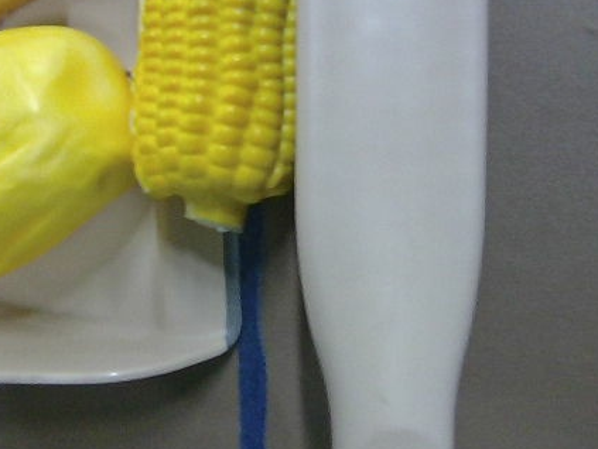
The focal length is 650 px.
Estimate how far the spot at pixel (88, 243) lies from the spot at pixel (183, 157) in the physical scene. 75 mm
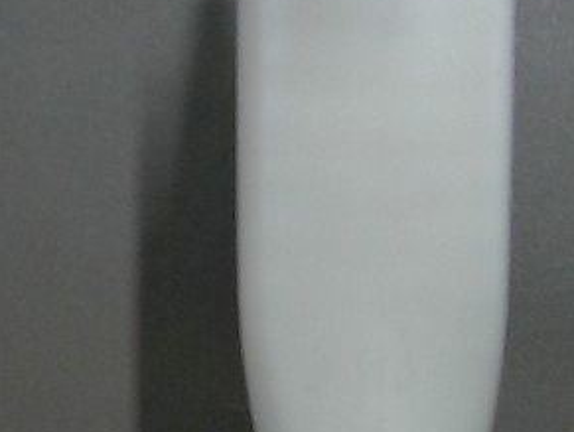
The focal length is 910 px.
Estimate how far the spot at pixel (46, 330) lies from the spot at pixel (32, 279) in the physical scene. 13 mm
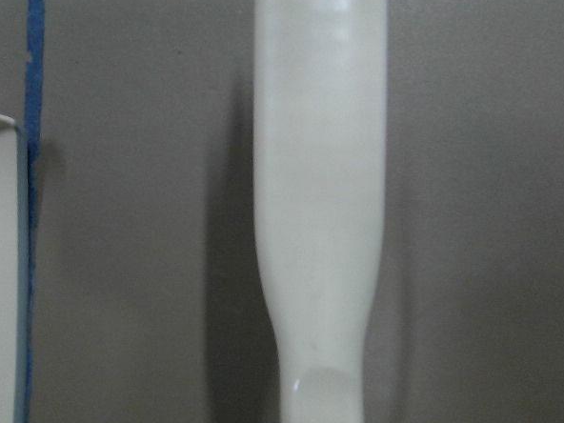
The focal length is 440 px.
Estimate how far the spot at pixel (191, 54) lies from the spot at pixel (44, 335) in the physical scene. 175 mm
